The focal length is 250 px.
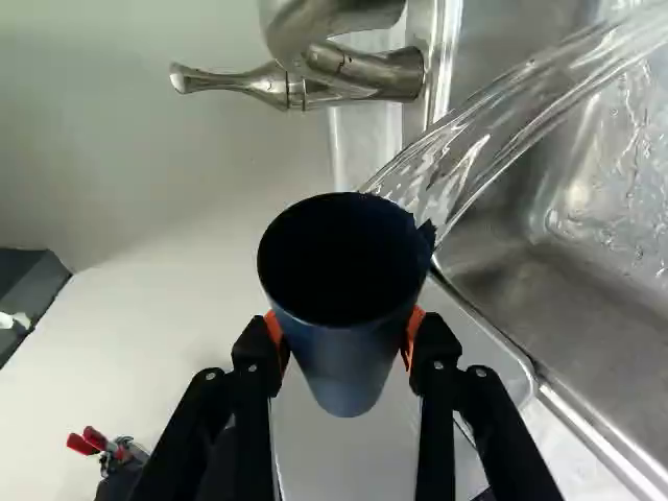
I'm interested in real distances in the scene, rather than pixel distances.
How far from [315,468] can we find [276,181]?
457 mm

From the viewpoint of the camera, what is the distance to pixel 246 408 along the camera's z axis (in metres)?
0.104

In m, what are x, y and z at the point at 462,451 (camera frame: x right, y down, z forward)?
(0.185, 0.295, 0.383)

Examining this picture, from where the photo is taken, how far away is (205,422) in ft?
0.348

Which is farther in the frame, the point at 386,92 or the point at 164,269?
the point at 164,269

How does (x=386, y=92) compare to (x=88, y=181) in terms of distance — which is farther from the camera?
(x=88, y=181)

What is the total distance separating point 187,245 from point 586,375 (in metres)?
0.550

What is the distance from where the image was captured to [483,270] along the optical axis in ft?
1.250

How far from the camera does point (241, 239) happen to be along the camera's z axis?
44.1 centimetres

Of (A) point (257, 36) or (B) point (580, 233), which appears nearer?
(A) point (257, 36)

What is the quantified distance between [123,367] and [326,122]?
23.14 inches

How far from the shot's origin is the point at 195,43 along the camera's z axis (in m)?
0.293

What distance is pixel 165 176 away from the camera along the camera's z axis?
35.0cm

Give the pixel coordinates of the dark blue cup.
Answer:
(347, 303)

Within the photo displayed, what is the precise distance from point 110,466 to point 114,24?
26.62 inches

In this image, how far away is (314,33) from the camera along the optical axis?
0.121 meters

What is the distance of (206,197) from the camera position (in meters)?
0.385

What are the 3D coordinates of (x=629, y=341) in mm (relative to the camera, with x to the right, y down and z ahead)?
(317, 89, 266)
